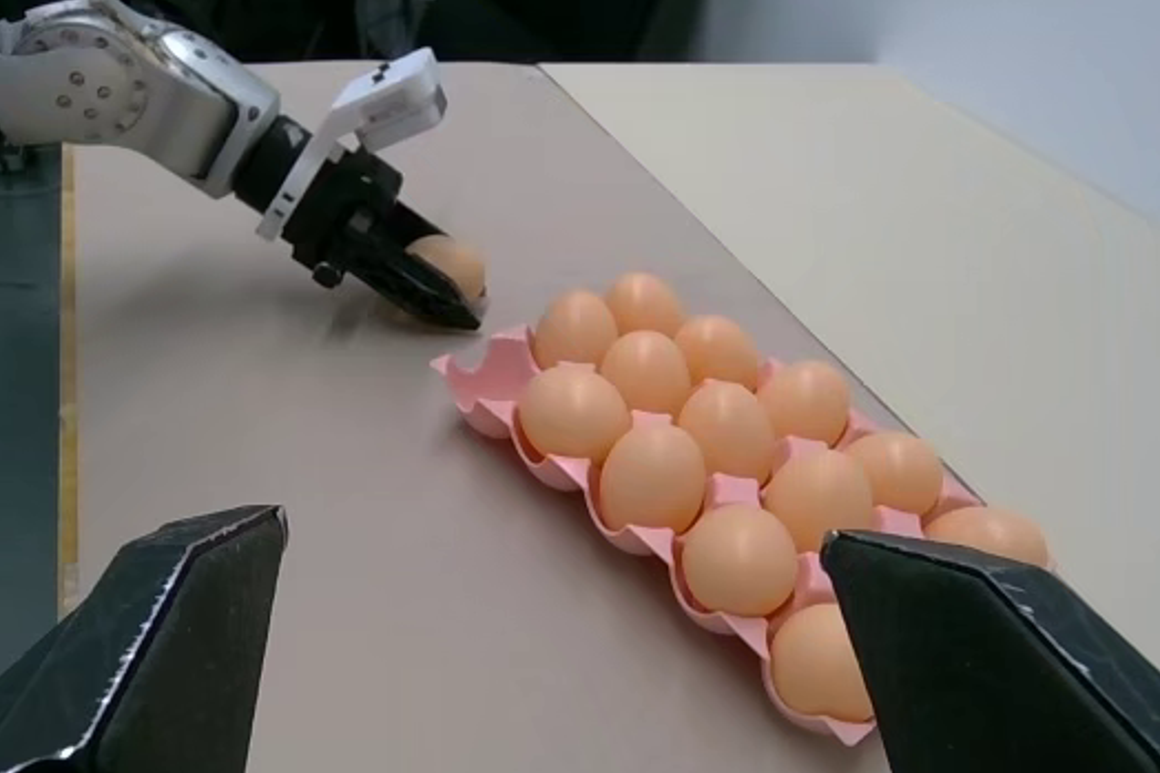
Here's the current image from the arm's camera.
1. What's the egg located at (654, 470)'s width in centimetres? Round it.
Maybe 4 cm.
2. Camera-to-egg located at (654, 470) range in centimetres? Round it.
Maybe 32 cm.
